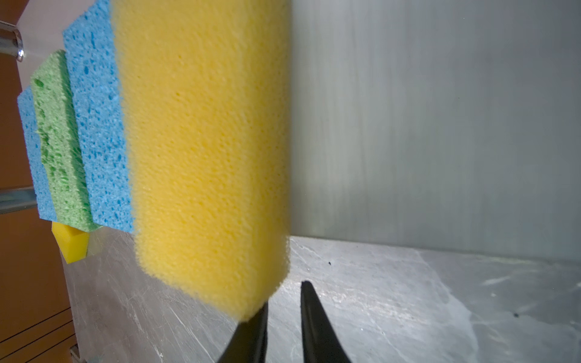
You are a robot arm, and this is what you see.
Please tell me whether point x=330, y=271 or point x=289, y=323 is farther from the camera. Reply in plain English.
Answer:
Point x=289, y=323.
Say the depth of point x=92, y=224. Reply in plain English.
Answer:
5.7 inches or so.
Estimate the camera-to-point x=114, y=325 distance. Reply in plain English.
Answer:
Depth: 14.5 inches.
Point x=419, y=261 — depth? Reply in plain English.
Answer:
Depth: 4.7 inches.
